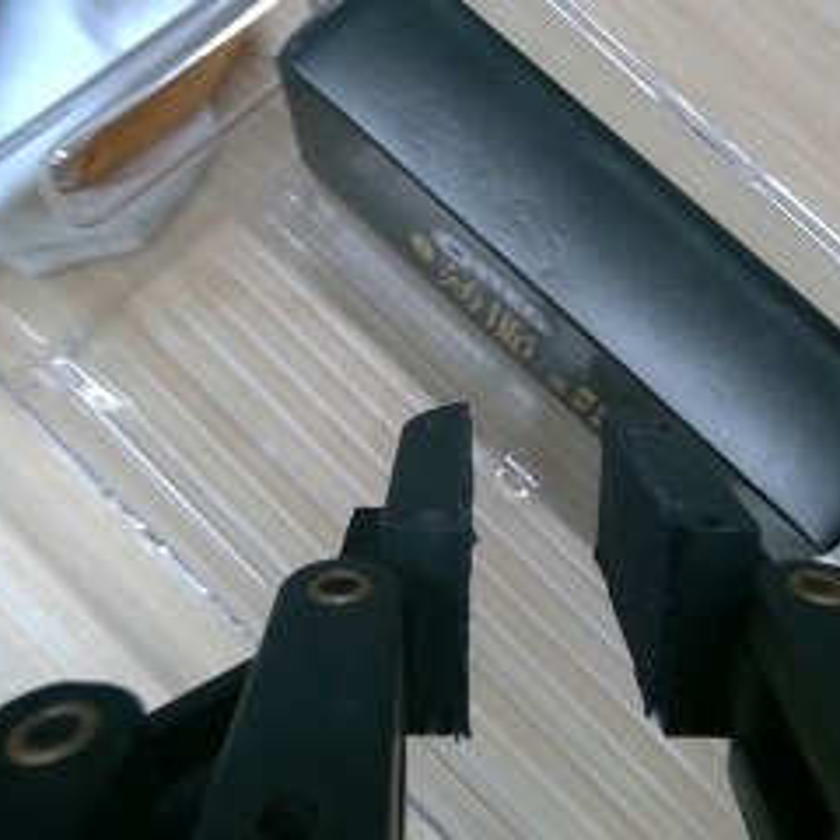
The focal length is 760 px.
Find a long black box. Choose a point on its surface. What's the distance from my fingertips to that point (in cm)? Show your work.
Where the fingertips would meet: pixel (531, 463), depth ≈ 11.2 cm
Long black box: pixel (617, 292), depth ≈ 19.0 cm
Ahead = object depth - fingertip depth = 19.0 - 11.2 = 7.8 cm
Right of the fingertips ≈ 2.8 cm
Down from the fingertips ≈ -3.8 cm
Total distance = sqrt(ahead^2 + right^2 + down^2) = sqrt(7.8^2 + 2.8^2 + (-3.8)^2) = 9.1 cm
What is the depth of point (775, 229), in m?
0.264
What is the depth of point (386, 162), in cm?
19.5
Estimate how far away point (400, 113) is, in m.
0.195
